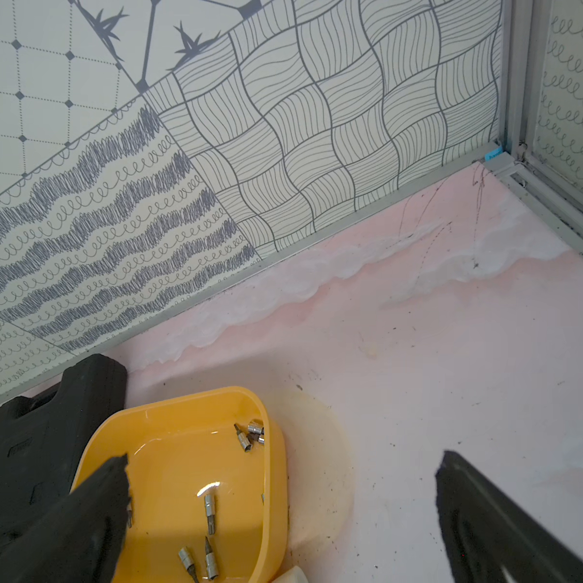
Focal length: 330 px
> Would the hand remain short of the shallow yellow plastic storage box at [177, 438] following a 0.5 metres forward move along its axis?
No.
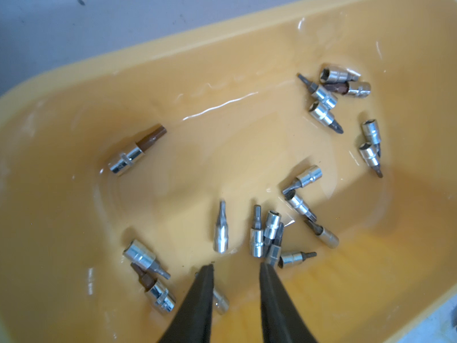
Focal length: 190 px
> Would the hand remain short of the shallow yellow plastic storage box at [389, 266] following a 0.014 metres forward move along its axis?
Yes.
